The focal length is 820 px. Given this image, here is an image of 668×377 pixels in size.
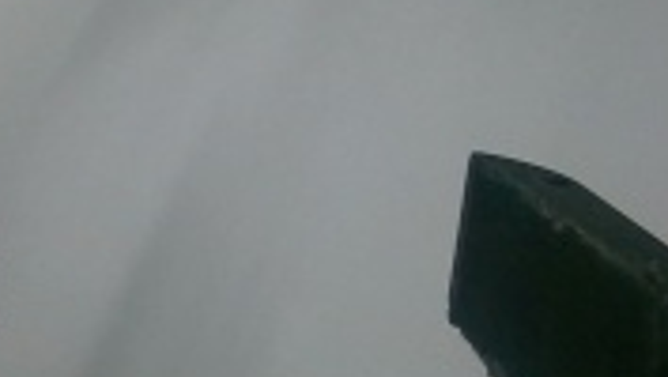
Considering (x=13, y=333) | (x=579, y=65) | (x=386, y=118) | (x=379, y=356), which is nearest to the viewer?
(x=13, y=333)

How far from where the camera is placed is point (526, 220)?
3.75 inches

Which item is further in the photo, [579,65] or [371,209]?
[579,65]

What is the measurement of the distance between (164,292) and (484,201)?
0.116 meters

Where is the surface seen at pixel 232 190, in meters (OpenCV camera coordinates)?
(-0.027, 0.001, 0.215)

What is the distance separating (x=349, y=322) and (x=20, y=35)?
11.8 cm

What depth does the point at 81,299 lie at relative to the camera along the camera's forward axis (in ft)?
0.635

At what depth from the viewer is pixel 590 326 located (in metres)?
0.085

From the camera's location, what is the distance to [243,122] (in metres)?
0.223

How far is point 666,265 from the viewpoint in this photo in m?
0.083

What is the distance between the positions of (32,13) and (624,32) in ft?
0.571

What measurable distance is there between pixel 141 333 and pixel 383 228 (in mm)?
68

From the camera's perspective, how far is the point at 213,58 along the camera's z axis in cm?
22.9

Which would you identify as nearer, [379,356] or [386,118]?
[379,356]

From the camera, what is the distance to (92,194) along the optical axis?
20.5 centimetres

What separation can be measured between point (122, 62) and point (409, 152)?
0.270ft

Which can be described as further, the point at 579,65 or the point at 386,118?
the point at 579,65

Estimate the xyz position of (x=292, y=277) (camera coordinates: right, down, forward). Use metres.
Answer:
(-0.011, 0.022, 0.209)

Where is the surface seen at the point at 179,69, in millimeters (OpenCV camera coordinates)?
(-43, -33, 225)

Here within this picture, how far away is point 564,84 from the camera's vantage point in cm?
25.1

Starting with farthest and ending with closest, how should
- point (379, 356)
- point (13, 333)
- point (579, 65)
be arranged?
point (579, 65)
point (379, 356)
point (13, 333)

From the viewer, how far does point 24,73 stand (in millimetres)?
213
